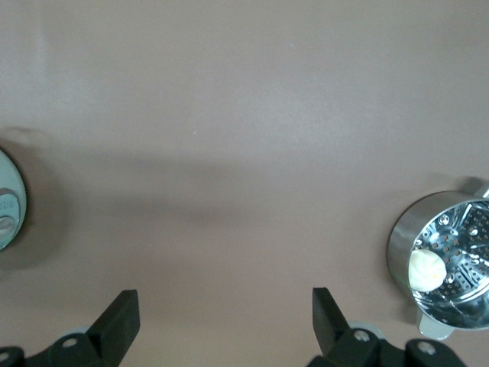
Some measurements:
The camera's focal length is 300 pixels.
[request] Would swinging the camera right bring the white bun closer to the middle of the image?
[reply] yes
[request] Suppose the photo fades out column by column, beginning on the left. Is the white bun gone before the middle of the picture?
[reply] no
